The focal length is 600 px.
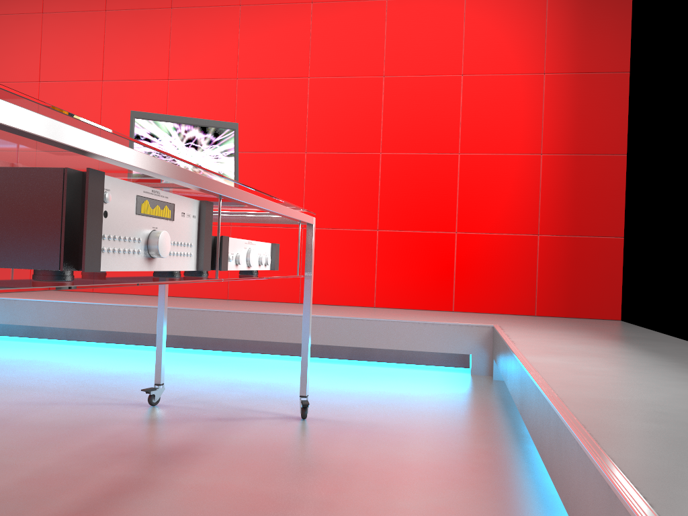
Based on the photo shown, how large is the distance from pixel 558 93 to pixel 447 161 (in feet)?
2.57

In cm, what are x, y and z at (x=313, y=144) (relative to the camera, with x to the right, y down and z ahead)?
(-20, -75, 394)

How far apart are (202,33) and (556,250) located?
2.76 metres

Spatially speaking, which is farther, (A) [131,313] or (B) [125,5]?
(B) [125,5]

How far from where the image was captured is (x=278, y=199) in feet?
5.21

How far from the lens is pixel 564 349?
2.12 metres

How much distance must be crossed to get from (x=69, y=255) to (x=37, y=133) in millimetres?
217

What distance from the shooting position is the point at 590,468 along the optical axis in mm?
891

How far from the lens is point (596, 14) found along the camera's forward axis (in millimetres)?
3638

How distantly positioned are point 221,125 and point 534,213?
235cm

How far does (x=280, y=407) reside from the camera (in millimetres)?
2133

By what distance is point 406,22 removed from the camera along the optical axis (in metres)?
3.84

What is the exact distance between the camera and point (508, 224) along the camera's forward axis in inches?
146

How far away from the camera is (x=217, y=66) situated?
13.3 ft

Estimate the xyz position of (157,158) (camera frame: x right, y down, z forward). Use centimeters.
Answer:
(-31, -17, 99)

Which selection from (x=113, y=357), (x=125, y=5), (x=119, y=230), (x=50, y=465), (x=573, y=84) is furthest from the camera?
(x=125, y=5)

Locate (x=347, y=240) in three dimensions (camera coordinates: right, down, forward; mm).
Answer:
(24, -112, 3885)

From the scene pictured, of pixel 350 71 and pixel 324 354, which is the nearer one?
pixel 324 354

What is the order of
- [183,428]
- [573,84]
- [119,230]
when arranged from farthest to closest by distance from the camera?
[573,84] → [183,428] → [119,230]

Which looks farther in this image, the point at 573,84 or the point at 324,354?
the point at 573,84

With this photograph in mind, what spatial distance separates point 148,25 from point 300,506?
12.5ft

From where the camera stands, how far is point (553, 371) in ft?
5.35

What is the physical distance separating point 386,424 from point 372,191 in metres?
2.14
